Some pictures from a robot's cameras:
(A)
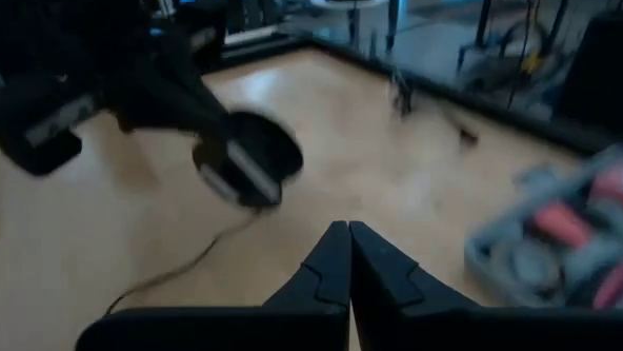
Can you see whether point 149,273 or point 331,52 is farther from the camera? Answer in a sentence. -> I think point 331,52.
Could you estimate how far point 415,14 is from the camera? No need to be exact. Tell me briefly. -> Somewhere near 369 cm.
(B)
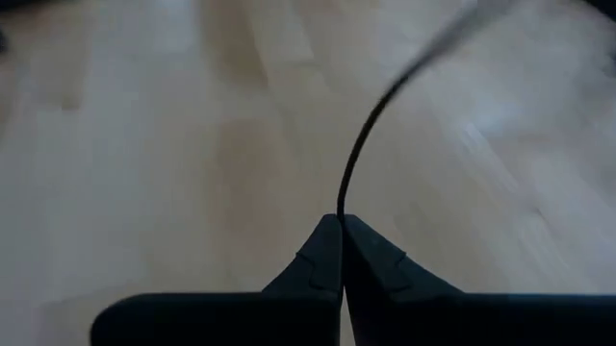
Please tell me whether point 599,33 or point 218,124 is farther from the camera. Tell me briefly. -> Farther: point 599,33
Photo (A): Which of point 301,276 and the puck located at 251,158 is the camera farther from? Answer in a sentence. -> The puck located at 251,158 is the more distant one.
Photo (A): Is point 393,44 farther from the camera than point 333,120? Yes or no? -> Yes
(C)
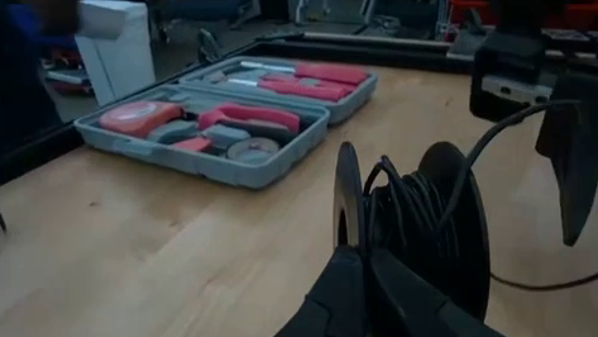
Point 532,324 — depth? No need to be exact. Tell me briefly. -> Roughly 19 cm from the viewpoint.
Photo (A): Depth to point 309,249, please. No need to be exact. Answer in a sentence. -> I'd say 26 cm.
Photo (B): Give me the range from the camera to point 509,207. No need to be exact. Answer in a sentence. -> It's roughly 18 cm from the lens.
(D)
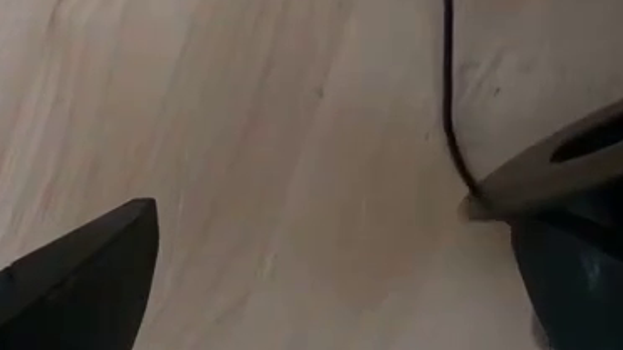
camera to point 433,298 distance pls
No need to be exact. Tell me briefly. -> Maybe 15 cm.
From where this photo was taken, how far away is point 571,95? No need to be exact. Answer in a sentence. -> I'd say 15 cm.
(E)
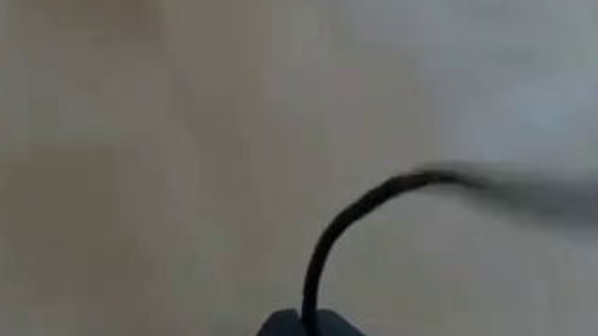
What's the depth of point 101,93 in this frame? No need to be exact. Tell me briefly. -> Roughly 13 cm from the viewpoint.
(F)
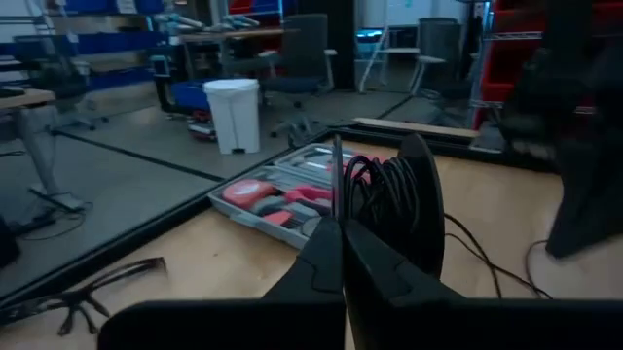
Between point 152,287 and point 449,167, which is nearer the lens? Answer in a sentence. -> Point 152,287 is closer to the camera.
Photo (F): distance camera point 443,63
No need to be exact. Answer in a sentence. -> Point 443,63 sits about 289 cm away.
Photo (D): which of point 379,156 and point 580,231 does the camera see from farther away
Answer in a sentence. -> Point 379,156 is farther.
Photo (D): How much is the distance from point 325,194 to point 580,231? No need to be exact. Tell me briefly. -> 7 cm
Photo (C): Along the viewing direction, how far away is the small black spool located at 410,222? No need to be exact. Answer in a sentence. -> I'd say 12 cm.
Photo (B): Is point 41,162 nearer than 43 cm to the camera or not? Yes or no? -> Yes
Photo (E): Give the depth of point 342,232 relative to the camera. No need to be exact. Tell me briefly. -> 13 cm from the camera.
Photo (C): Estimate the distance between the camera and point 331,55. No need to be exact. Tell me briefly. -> Somewhere near 61 cm.
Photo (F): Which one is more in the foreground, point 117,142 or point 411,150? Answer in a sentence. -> It looks like point 411,150 is nearer.
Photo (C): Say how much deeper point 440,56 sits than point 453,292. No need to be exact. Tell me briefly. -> Close to 44 cm.
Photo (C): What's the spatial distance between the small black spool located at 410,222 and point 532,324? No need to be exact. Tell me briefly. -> Best guess: 12 cm.
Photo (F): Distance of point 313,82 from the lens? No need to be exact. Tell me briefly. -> Roughly 292 cm from the viewpoint.
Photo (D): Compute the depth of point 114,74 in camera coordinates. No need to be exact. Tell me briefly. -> 16 cm or so.
